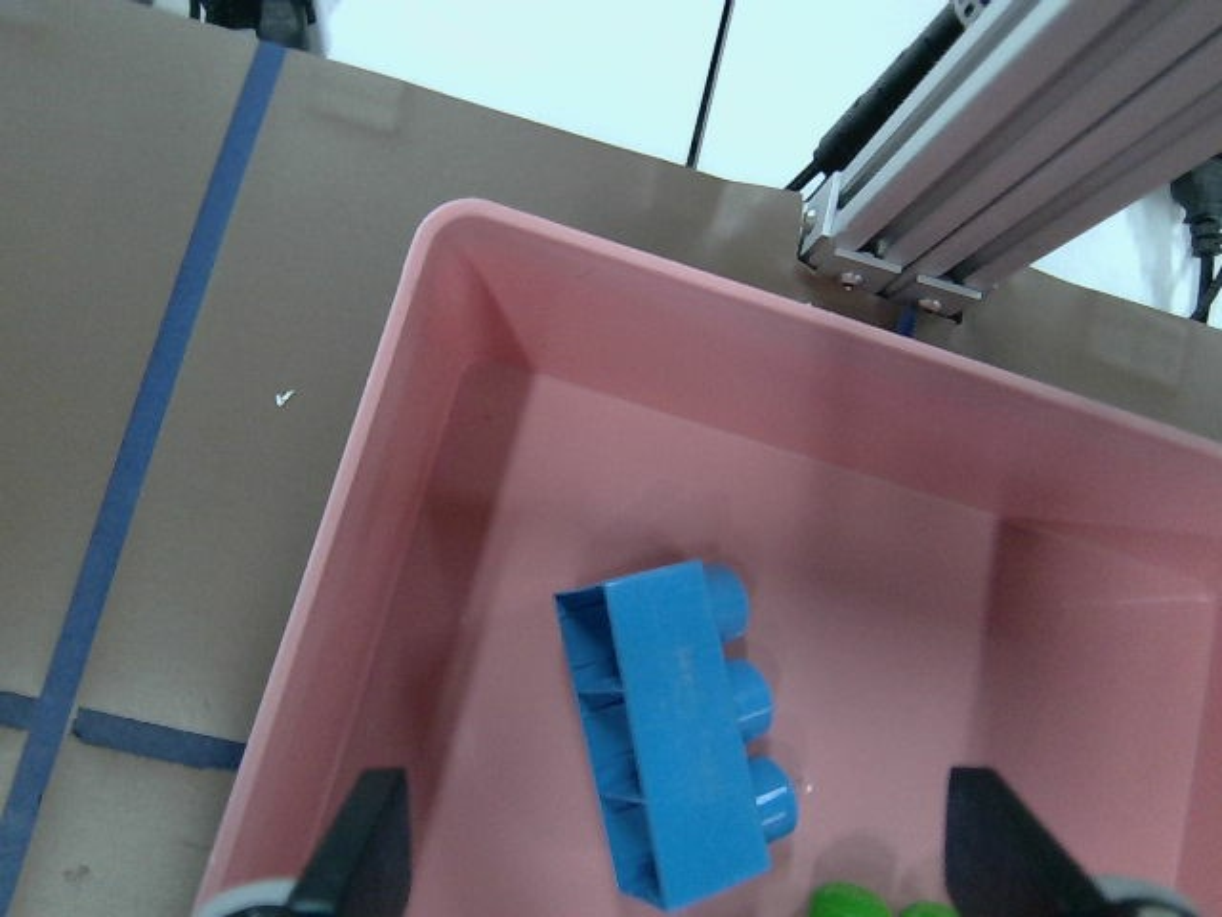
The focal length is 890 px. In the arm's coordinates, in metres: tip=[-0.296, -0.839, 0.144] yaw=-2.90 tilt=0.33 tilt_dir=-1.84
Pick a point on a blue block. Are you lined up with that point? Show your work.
Blue block: pixel (678, 746)
Spot straight below the gripper: (593, 710)
Offset right in the picture ≈ 0.023 m
Offset up in the picture ≈ -0.010 m
Picture right, in the arm's axes = (cos(yaw), sin(yaw)) = (cos(-2.90), sin(-2.90)) = (-0.971, -0.239)
Picture up, in the arm's axes = (-sin(yaw), cos(yaw)) = (0.239, -0.971)
Move = offset right * picture right + offset up * picture up = 0.023 * (-0.971, -0.239) + (-0.010) * (0.239, -0.971) = (-0.025, 0.004) m
New position = tip + move = (-0.296, -0.839) + (-0.025, 0.004) = (-0.321, -0.835) m
Distance to move = sqrt((-0.025)^2 + 0.004^2) = 0.025 m
Lined up (within 0.02 m)? 0.025 >= 0.02, so no
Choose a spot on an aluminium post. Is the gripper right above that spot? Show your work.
Aluminium post: pixel (993, 155)
Spot straight below the gripper: (593, 710)
Offset right in the picture ≈ 0.103 m
Offset up in the picture ≈ 0.153 m
Picture right, in the arm's axes = (cos(yaw), sin(yaw)) = (cos(-2.90), sin(-2.90)) = (-0.971, -0.239)
Picture up, in the arm's axes = (-sin(yaw), cos(yaw)) = (0.239, -0.971)
Move = offset right * picture right + offset up * picture up = 0.103 * (-0.971, -0.239) + 0.153 * (0.239, -0.971) = (-0.063, -0.173) m
New position = tip + move = (-0.296, -0.839) + (-0.063, -0.173) = (-0.359, -1.012) m
Distance to move = sqrt((-0.063)^2 + (-0.173)^2) = 0.184 m
Lined up (within 0.02 m)? 0.184 >= 0.02, so no
